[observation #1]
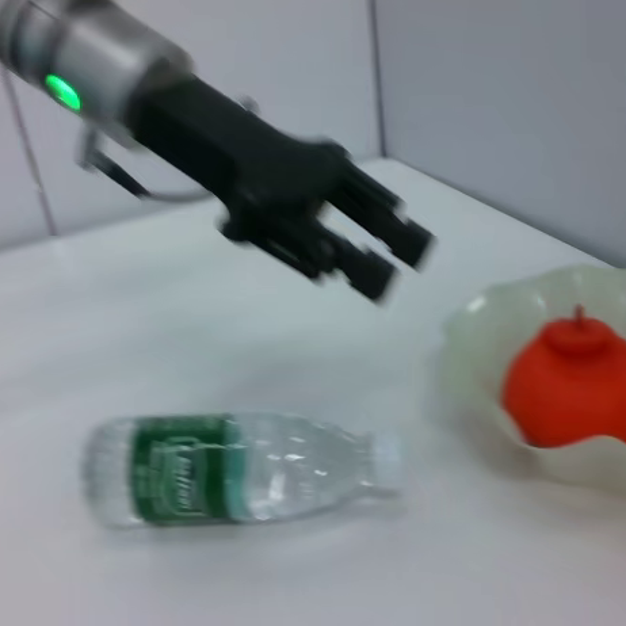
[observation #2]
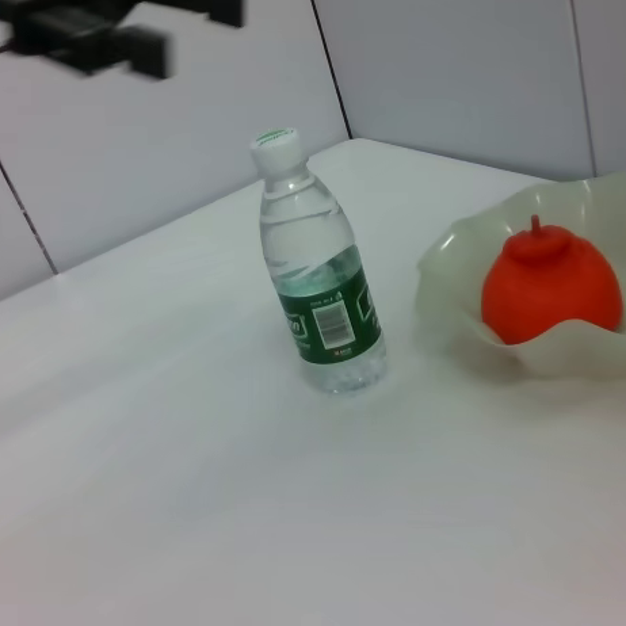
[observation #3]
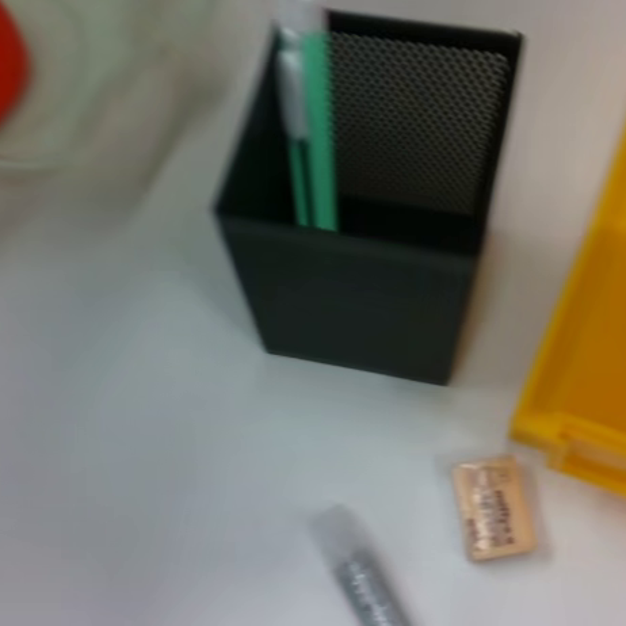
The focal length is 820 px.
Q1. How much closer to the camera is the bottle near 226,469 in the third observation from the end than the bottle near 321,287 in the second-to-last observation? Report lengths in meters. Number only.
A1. 0.07

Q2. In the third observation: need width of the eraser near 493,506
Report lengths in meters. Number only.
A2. 0.02

